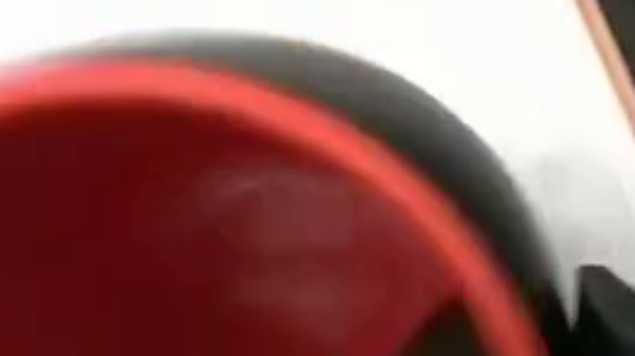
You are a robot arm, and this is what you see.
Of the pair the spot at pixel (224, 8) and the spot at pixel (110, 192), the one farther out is the spot at pixel (224, 8).
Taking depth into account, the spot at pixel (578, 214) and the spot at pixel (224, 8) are 10.7 centimetres apart.
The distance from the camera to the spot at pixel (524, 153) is 18.3 centimetres.
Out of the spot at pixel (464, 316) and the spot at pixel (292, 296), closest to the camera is the spot at pixel (464, 316).
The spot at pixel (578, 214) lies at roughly 17.7 centimetres from the camera.
